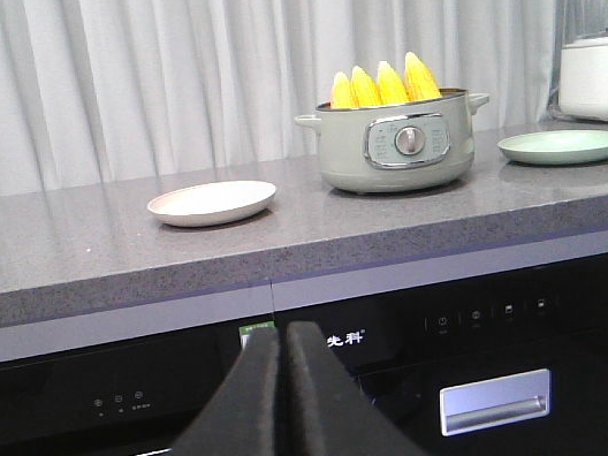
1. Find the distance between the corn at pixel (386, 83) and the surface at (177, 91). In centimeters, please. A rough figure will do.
48
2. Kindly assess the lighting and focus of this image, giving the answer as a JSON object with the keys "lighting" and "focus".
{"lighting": "bright on the countertop and wall, with very dark areas below", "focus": "countertop items fairly sharp, with a blurred dark shape at the lower centre"}
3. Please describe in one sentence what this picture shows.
The picture shows a speckled grey countertop above glossy black appliance fronts, holding a grey-green cooking pot with yellow corn in it, a pale shallow dish to its left, and a light green dish and part of a white vessel to its right.
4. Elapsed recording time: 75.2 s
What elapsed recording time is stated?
75.2 seconds
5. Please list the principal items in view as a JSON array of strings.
["grey-green pot with a front dial", "yellow corn", "pale beige shallow dish", "light green shallow dish", "partly visible white vessel", "speckled grey countertop", "glossy black appliance fronts", "white corrugated wall"]
